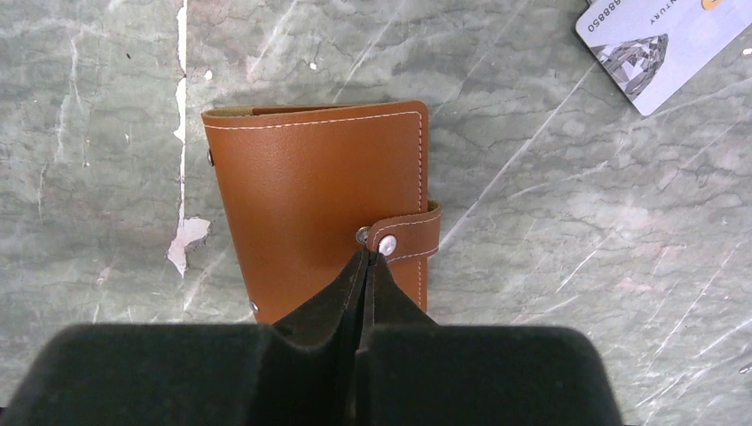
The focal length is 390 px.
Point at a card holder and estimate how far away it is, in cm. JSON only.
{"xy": [322, 164], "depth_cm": 13.2}
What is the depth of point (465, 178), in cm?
16.8
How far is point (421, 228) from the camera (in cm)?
15.3
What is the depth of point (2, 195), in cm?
14.5
